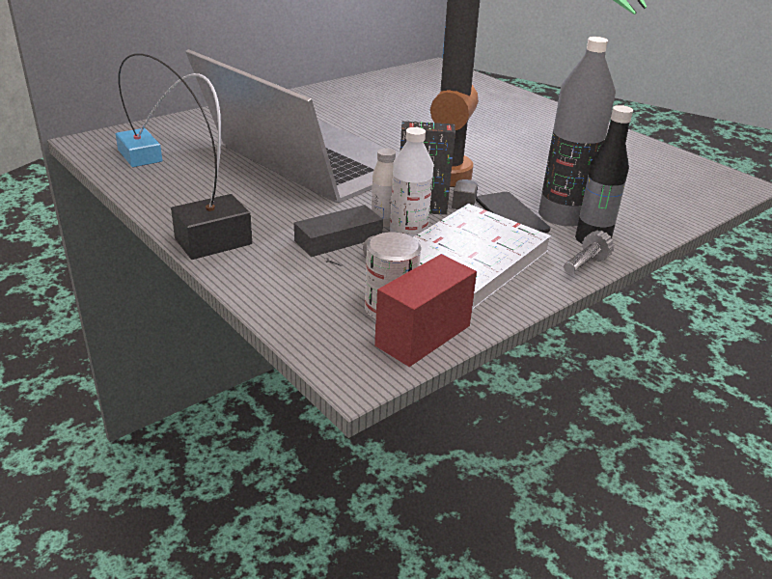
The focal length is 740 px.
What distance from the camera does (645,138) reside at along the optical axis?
1.669 m

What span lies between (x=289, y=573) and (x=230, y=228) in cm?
89.7

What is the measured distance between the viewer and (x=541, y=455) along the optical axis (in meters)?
2.014

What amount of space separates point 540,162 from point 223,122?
25.39 inches

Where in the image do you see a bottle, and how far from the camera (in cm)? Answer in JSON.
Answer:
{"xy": [411, 185], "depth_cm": 117.9}

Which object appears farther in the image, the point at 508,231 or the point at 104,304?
the point at 104,304

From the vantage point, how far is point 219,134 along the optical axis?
3.613ft

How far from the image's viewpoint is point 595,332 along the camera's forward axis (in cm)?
249.5

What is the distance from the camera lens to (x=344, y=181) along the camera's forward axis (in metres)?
1.385

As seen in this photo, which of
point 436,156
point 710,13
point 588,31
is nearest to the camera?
point 436,156

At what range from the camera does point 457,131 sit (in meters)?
1.373

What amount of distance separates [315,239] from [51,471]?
1.167 m

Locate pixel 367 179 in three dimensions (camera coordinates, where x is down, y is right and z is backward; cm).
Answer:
(-20.6, -3.5, -139.9)

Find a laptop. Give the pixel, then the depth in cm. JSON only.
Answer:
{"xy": [285, 132], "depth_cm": 130.3}

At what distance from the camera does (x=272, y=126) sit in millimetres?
1322

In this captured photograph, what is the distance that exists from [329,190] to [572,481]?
1089 mm

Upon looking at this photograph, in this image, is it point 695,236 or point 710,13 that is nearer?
point 695,236

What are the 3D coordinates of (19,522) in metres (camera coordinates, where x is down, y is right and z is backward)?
(0.551, -0.866, -1.759)

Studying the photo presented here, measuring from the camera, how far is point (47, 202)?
3.077m
